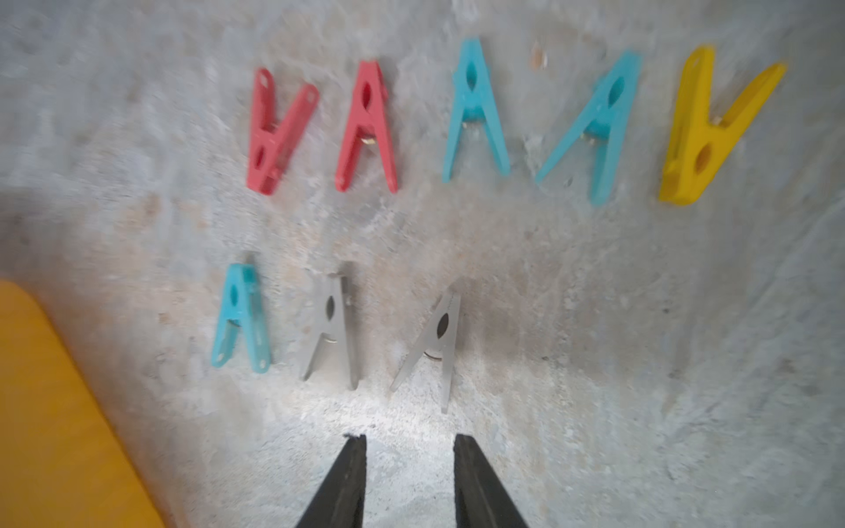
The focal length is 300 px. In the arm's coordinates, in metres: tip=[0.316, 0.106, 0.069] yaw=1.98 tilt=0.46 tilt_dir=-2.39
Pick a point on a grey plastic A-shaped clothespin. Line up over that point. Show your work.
Grey plastic A-shaped clothespin: pixel (438, 334)
Going straight down, the gripper lands at: (430, 379)
Error right in the image: about 0.004 m
Error up in the image: about 0.024 m
Image right, in the arm's axes = (cos(yaw), sin(yaw)) = (cos(1.98), sin(1.98)) = (-0.398, 0.917)
Image up, in the arm's axes = (-sin(yaw), cos(yaw)) = (-0.917, -0.398)
Move = error right * image right + error up * image up = 0.004 * (-0.398, 0.917) + 0.024 * (-0.917, -0.398) = (-0.024, -0.006) m
Target = tip + move = (0.316, 0.106) + (-0.024, -0.006) = (0.292, 0.100) m
Distance to move = sqrt((-0.024)^2 + (-0.006)^2) = 0.025 m
Lined up to begin with (within 0.02 m)? 0.025 >= 0.02, so no
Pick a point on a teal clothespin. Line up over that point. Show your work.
Teal clothespin: pixel (603, 119)
Going straight down, the gripper lands at: (430, 379)
Error right in the image: about 0.071 m
Error up in the image: about 0.110 m
Image right, in the arm's axes = (cos(yaw), sin(yaw)) = (cos(1.98), sin(1.98)) = (-0.398, 0.917)
Image up, in the arm's axes = (-sin(yaw), cos(yaw)) = (-0.917, -0.398)
Move = error right * image right + error up * image up = 0.071 * (-0.398, 0.917) + 0.110 * (-0.917, -0.398) = (-0.129, 0.021) m
Target = tip + move = (0.316, 0.106) + (-0.129, 0.021) = (0.187, 0.127) m
Distance to move = sqrt((-0.129)^2 + 0.021^2) = 0.131 m
Lined up to begin with (within 0.02 m)? 0.131 >= 0.02, so no
